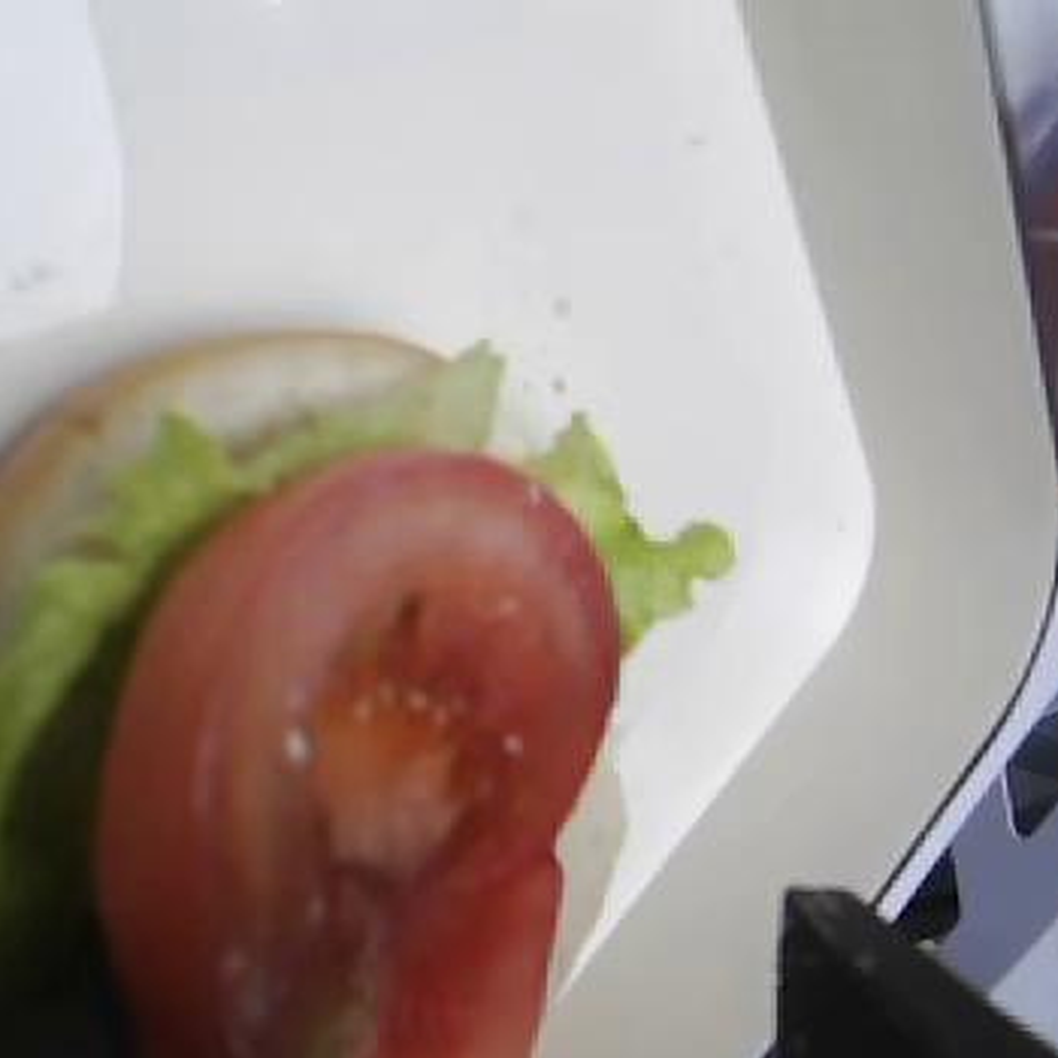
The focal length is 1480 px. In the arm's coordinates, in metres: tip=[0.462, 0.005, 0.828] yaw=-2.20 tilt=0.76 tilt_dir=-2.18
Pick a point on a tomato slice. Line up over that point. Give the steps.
Tomato slice: at (358, 911)
Going straight down, the gripper lands at: (455, 977)
Gap right in the picture ≈ -0.011 m
Gap up in the picture ≈ 0.012 m
Picture right, in the arm's axes = (cos(yaw), sin(yaw)) = (cos(-2.20), sin(-2.20)) = (-0.589, -0.808)
Picture up, in the arm's axes = (-sin(yaw), cos(yaw)) = (0.808, -0.589)
Move = gap right · picture right + gap up · picture up = -0.011 · (-0.589, -0.808) + 0.012 · (0.808, -0.589) = (0.016, 0.002) m
Goal = tip + move = (0.462, 0.005) + (0.016, 0.002) = (0.478, 0.007) m
Distance to move = √(0.016² + 0.002²) = 0.016 m
Lined up before the move (within 0.02 m)? 0.016 < 0.02, so yes
